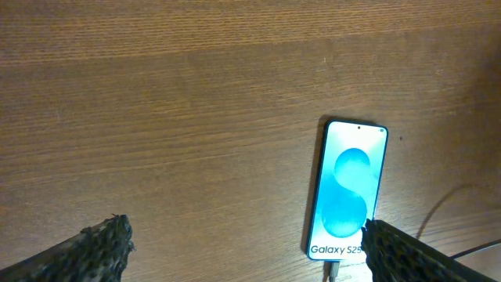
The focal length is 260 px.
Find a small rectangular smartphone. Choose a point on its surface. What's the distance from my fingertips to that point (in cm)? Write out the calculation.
Where the fingertips would meet: at (248, 231), depth ≈ 9.5 cm
Small rectangular smartphone: at (354, 147), depth ≈ 27.9 cm
Forward = object depth − fingertip depth = 27.9 − 9.5 = 18.4 cm
Right of the fingertips ≈ 11.4 cm
Down from the fingertips ≈ -2.7 cm
Straight-line distance = √(forward² + right² + down²) = √(18.4² + 11.4² + (-2.7)²) = 21.8 cm
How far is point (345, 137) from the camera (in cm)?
27.6
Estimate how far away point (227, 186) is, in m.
0.264
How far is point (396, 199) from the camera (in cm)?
30.9
